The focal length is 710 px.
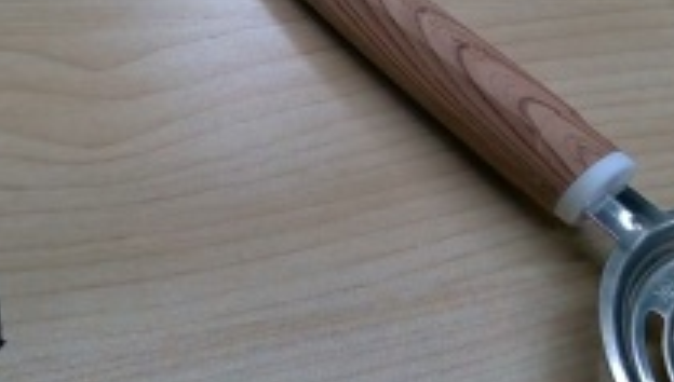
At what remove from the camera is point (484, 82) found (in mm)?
154

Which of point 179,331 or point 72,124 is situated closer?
point 179,331

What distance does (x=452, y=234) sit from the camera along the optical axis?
150mm

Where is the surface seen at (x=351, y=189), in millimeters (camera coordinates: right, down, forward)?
(3, 0, 153)

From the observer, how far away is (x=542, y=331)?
0.455ft

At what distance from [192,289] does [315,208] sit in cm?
3.2

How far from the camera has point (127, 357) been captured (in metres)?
0.12

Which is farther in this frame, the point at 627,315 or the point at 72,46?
the point at 72,46

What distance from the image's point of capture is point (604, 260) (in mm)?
154

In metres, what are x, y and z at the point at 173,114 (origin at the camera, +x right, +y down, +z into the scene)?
(-0.037, -0.017, 0.157)

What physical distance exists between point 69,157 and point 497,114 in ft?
0.30

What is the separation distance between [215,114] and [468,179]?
59 millimetres

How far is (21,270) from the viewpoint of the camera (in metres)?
0.12

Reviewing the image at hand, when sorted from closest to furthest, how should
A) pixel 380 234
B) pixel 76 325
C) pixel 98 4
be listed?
1. pixel 76 325
2. pixel 380 234
3. pixel 98 4

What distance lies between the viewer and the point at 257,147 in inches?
6.11

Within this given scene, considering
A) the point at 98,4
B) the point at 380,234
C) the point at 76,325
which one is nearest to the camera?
the point at 76,325

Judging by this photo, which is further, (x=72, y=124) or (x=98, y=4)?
(x=98, y=4)

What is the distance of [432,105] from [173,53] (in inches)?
2.50

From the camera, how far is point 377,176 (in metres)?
0.16

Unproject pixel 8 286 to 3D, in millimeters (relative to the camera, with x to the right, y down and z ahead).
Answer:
(-59, 17, 122)

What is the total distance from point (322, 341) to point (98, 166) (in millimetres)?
59

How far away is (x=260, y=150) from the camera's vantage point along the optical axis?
6.08 inches

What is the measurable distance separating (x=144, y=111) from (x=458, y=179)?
7.2 centimetres
